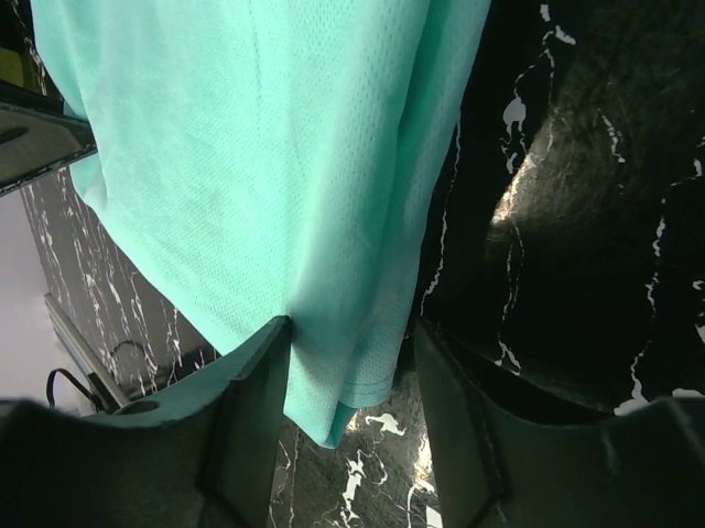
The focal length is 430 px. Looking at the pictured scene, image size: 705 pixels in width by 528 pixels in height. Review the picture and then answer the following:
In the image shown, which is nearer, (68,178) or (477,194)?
(477,194)

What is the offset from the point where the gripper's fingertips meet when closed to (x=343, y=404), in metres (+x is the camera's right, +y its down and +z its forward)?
(-0.003, 0.031, 0.010)

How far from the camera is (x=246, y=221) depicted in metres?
0.17

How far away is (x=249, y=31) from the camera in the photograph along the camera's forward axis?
142 mm

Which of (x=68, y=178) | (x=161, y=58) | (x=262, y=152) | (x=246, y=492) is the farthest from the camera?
(x=68, y=178)

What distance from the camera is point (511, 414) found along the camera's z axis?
0.217 ft

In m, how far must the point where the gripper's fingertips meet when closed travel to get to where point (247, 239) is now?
0.06

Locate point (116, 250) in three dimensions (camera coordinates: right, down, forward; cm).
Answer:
(-20.9, -1.6, 37.1)

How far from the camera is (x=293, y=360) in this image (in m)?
0.16

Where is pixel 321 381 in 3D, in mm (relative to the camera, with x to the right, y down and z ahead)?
(-13, 39, 150)

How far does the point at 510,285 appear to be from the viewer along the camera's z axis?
0.408 feet

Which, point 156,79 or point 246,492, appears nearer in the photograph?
point 246,492

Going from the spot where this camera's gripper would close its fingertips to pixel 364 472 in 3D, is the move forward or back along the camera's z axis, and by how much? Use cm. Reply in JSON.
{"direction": "forward", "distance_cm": 6.0}

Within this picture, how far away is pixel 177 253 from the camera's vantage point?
0.21m

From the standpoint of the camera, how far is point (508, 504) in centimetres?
6.5

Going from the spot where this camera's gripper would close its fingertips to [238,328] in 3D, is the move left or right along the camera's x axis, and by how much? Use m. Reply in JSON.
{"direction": "left", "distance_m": 0.050}

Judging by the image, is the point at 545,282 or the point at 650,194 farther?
the point at 545,282

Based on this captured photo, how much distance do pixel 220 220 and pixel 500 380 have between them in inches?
5.18

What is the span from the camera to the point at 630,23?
87 millimetres

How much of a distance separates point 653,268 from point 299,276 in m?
0.10

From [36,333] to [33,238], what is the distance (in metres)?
0.19

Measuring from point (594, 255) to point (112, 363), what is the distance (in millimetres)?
564

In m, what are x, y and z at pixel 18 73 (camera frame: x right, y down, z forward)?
(-0.313, -0.181, 0.395)

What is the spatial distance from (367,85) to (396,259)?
49 millimetres

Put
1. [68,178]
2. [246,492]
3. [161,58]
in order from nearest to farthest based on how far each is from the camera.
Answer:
[246,492]
[161,58]
[68,178]

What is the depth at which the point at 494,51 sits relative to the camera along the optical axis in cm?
10.7

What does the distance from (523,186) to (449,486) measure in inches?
2.99
